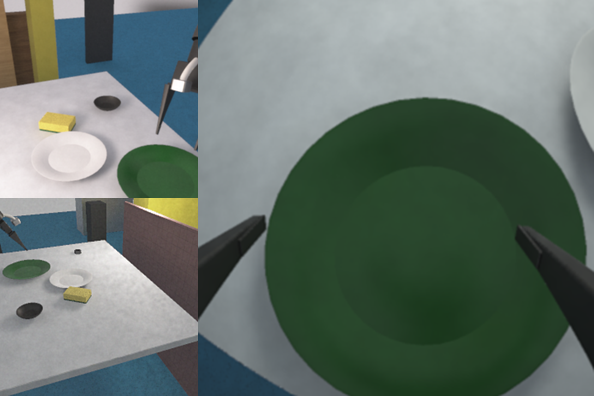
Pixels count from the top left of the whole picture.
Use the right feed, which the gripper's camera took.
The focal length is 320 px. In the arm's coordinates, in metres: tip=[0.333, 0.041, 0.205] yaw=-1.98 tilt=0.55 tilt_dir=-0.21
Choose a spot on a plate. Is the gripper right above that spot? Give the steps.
Plate: pixel (420, 256)
Where the gripper would land: (411, 247)
Gap right in the image ≈ 0.007 m
Gap up in the image ≈ -0.007 m
Image right, in the arm's axes = (cos(yaw), sin(yaw)) = (cos(-1.98), sin(-1.98)) = (-0.398, -0.917)
Image up, in the arm's axes = (-sin(yaw), cos(yaw)) = (0.917, -0.398)
Move = gap right × image right + gap up × image up = 0.007 × (-0.398, -0.917) + (-0.007) × (0.917, -0.398) = (-0.009, -0.004) m
New position = tip + move = (0.333, 0.041) + (-0.009, -0.004) = (0.324, 0.037) m
Distance to move = √((-0.009)² + (-0.004)²) = 0.010 m
Lined up (within 0.02 m)? 0.010 < 0.02, so yes
